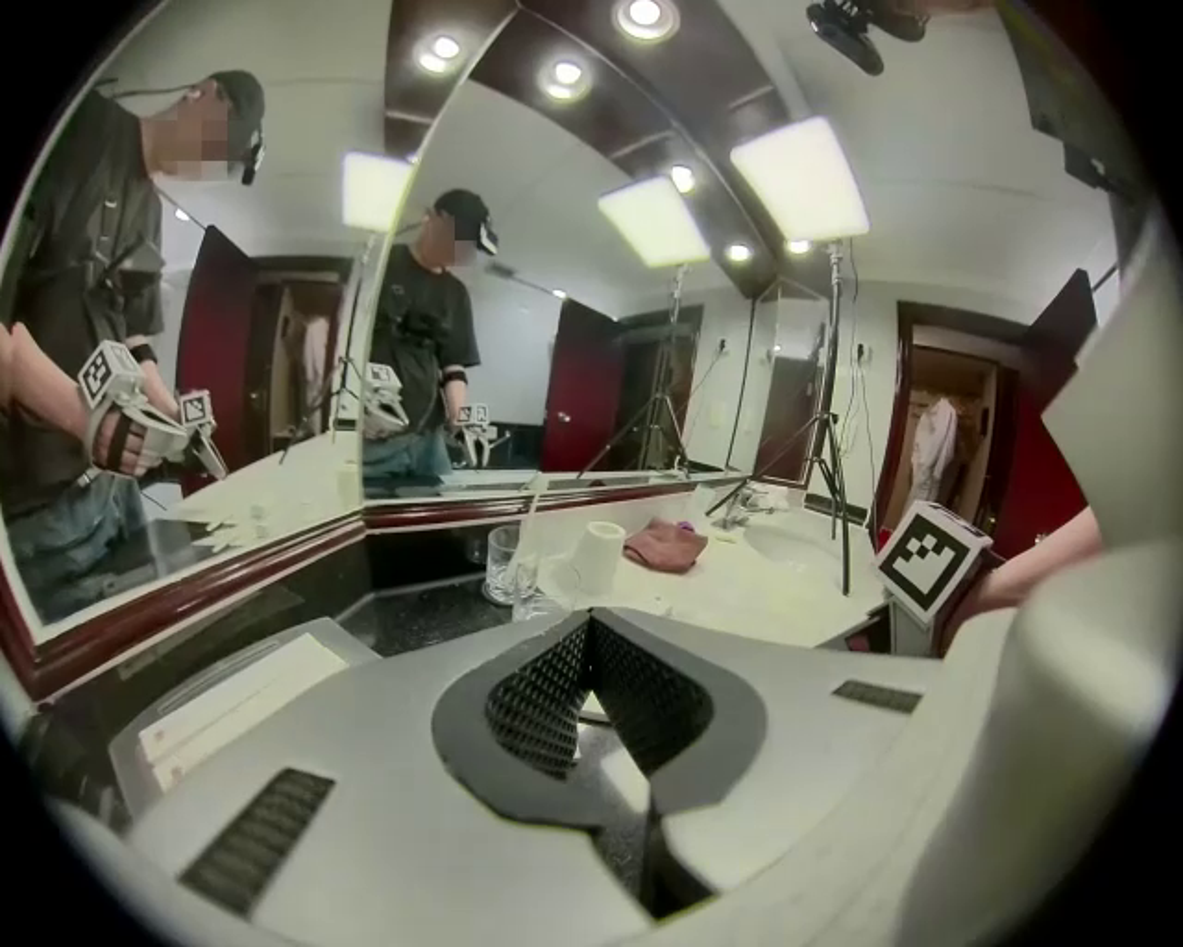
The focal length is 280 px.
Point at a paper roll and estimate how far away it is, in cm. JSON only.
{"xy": [601, 544], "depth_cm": 42.2}
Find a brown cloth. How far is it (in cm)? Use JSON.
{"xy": [662, 548], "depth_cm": 57.4}
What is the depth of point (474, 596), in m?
0.375
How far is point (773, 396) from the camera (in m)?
1.327
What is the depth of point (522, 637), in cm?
8.5
